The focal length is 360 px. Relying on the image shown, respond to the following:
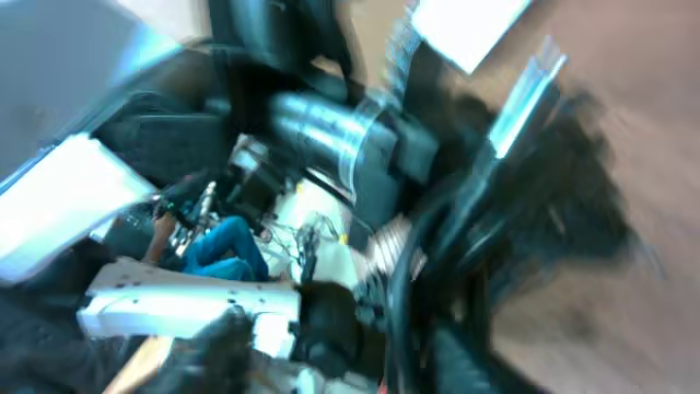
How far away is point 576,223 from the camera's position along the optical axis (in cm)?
13.8

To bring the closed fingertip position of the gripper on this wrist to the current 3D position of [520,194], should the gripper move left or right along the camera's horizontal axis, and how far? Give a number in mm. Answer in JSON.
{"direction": "right", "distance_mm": 65}

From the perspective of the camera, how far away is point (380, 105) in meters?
0.16

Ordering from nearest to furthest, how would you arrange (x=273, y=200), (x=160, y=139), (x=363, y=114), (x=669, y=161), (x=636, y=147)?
(x=363, y=114)
(x=160, y=139)
(x=669, y=161)
(x=636, y=147)
(x=273, y=200)

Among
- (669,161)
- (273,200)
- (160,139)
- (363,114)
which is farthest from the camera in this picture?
(273,200)

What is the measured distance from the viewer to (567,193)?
136 mm

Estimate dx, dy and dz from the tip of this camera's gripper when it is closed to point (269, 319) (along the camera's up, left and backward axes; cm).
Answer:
(-9.0, 7.8, -26.3)

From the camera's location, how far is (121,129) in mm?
192

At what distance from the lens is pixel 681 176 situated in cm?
31.0

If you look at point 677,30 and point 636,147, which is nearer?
point 636,147

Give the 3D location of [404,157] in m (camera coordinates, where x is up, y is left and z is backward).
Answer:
(0.015, -0.022, -0.137)

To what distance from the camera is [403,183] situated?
0.461ft

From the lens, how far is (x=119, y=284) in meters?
0.34

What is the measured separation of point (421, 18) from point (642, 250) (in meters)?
0.31

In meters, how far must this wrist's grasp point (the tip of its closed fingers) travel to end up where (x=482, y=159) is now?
0.08

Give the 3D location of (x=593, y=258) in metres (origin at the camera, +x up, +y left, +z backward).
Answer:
(-0.026, -0.100, -0.143)

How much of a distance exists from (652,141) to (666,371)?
8.34 inches

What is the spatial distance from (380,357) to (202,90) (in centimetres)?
33.6

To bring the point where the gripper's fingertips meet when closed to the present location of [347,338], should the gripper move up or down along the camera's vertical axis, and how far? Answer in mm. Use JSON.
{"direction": "down", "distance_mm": 116}

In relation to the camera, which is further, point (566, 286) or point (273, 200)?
point (273, 200)

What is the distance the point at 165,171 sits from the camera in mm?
205

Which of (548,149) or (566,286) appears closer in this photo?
(548,149)

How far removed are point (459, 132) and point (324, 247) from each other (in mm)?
2512

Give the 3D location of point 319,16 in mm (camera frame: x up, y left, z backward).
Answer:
(86, 13, -171)

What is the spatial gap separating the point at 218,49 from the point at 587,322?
358 mm

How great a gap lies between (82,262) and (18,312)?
63mm

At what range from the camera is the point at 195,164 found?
0.20 meters
